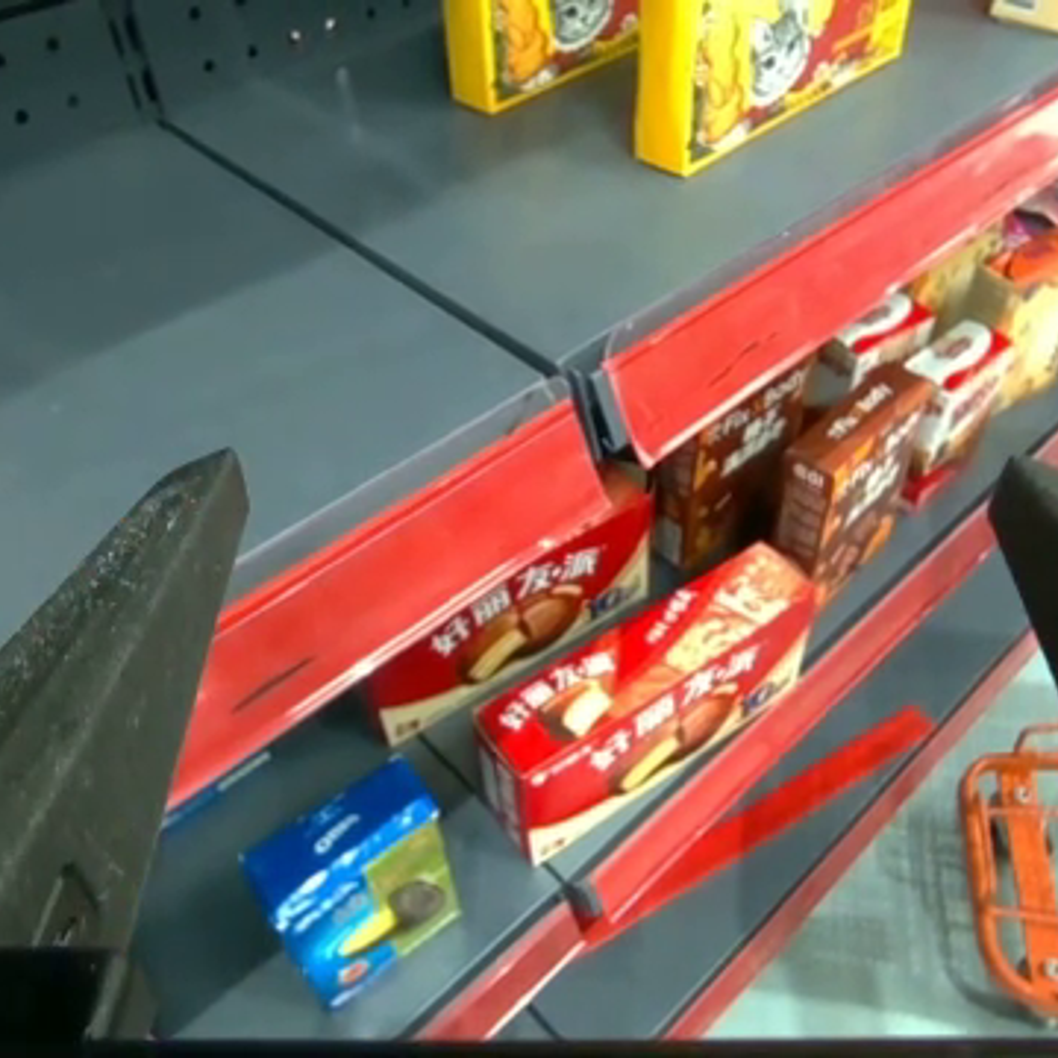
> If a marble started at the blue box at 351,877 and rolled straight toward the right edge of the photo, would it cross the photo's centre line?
Yes
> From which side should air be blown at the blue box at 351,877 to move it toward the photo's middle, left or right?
Left
